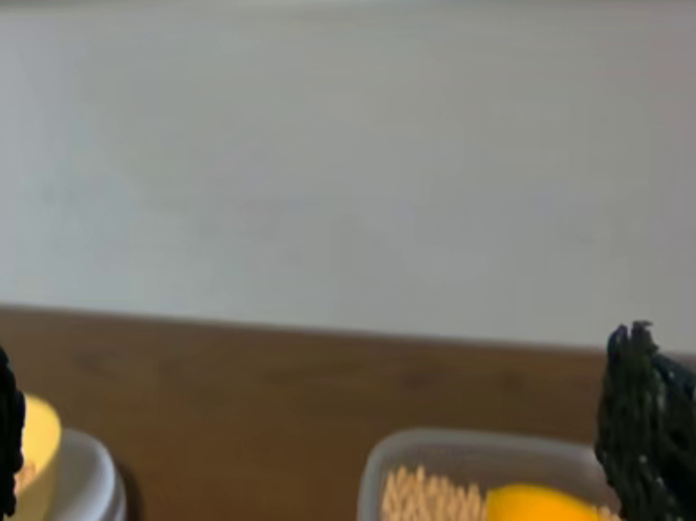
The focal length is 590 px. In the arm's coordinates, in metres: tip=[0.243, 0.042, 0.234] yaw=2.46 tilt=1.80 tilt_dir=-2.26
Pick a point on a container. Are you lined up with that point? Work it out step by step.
Container: at (457, 476)
Going straight down, the gripper lands: below the image
Gap right in the image ≈ 0.091 m
Gap up in the image ≈ 0.224 m
Image right, in the arm's axes = (cos(yaw), sin(yaw)) = (cos(2.46), sin(2.46)) = (-0.777, 0.630)
Image up, in the arm's axes = (-sin(yaw), cos(yaw)) = (-0.630, -0.777)
Move = gap right × image right + gap up × image up = 0.091 × (-0.777, 0.630) + 0.224 × (-0.630, -0.777) = (-0.212, -0.117) m
New position = tip + move = (0.243, 0.042) + (-0.212, -0.117) = (0.031, -0.075) m
Length of the move = √((-0.212)² + (-0.117)²) = 0.242 m
Lined up (within 0.02 m)? 0.242 ≥ 0.02, so no
